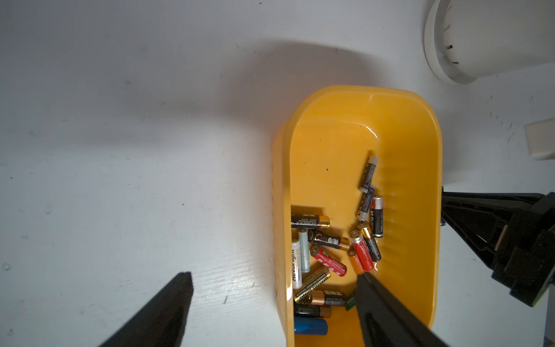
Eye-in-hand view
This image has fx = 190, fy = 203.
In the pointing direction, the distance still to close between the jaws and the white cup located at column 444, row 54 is 212 mm.
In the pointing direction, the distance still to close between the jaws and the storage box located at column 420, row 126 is 124 mm.
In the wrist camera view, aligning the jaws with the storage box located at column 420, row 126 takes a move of 142 mm to the right and 38 mm up.
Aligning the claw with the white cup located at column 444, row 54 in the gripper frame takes 210 mm to the right and 99 mm up.
